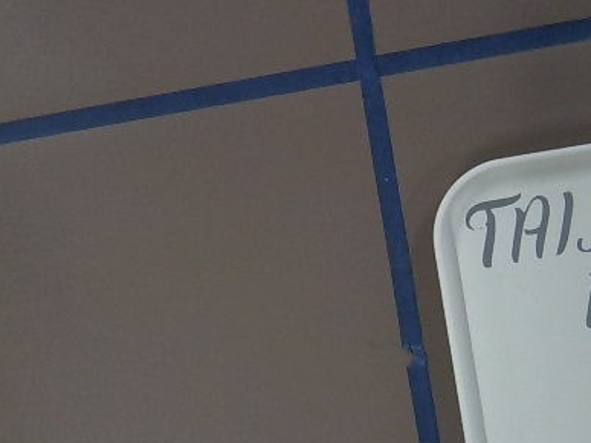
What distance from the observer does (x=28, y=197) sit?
1.140 feet

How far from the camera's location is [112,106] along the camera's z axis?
34.4cm

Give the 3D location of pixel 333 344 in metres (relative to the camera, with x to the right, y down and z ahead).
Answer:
(0.018, 0.058, 0.334)

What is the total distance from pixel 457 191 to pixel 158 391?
0.17 meters

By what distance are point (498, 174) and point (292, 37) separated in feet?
0.37

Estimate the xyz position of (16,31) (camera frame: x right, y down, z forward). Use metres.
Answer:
(-0.131, -0.089, 0.348)

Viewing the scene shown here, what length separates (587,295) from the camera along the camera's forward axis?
321mm

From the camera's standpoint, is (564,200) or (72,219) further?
(72,219)

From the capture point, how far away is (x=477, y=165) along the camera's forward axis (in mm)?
328

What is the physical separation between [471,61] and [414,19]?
3.3cm

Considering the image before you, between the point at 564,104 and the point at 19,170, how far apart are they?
0.26 metres

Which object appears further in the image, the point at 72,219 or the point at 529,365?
the point at 72,219

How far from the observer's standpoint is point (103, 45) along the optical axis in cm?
34.4

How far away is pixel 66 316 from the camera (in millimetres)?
346

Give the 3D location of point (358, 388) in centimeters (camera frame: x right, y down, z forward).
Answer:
(3.0, 8.0, 33.2)

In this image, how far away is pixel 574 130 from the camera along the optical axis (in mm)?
324

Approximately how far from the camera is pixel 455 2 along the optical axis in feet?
1.08

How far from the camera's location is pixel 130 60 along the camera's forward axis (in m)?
0.34

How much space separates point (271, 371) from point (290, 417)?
24mm

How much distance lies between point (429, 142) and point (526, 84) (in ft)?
0.17
